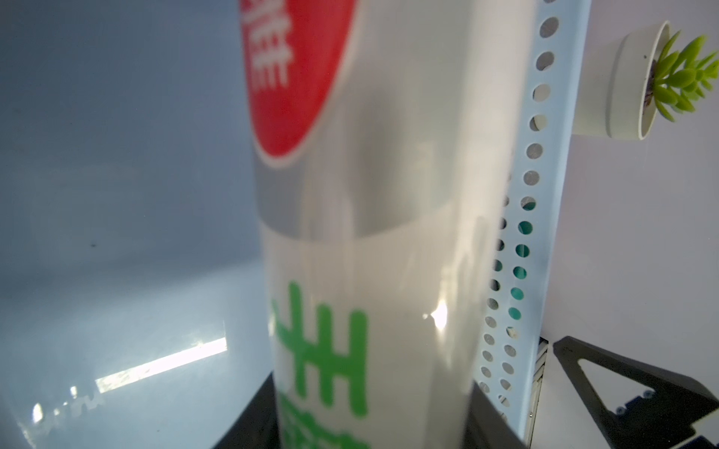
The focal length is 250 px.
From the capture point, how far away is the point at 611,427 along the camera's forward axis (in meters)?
0.15

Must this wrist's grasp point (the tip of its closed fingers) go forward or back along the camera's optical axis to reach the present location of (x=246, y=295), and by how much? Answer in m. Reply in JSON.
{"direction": "forward", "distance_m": 0.034}

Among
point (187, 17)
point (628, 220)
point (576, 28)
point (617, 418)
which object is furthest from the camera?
point (628, 220)

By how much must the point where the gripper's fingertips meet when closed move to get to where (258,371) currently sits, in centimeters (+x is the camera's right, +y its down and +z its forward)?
(-5.8, 2.9, 4.6)

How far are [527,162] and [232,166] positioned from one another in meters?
0.16

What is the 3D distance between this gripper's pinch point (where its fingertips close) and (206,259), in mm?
81

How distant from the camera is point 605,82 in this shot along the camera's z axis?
224mm

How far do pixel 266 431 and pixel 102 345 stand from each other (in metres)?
0.09

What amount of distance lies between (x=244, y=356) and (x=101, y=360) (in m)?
0.06

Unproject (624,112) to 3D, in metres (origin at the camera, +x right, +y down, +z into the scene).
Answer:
(0.232, -0.090, 0.221)

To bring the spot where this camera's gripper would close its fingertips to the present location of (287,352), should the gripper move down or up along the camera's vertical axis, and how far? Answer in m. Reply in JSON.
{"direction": "up", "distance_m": 0.026}

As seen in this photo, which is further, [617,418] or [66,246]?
[617,418]

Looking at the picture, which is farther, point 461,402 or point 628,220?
point 628,220

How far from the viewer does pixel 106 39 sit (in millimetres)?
85

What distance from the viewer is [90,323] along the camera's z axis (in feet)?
0.32

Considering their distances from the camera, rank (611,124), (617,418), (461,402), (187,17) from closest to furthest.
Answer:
(461,402)
(187,17)
(617,418)
(611,124)

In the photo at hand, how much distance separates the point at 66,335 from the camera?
9.3 cm

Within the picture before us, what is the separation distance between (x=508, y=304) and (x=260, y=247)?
164 mm

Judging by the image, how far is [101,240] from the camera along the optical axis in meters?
0.09

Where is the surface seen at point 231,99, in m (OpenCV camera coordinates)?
(-0.056, -0.050, 0.109)

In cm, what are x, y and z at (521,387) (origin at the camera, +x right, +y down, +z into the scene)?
(11.3, 11.0, 17.7)

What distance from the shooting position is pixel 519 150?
15.1 centimetres

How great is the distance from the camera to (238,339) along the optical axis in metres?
0.13

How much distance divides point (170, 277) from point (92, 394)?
0.165ft

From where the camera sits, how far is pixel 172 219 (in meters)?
0.10

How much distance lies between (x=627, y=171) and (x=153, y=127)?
1.758ft
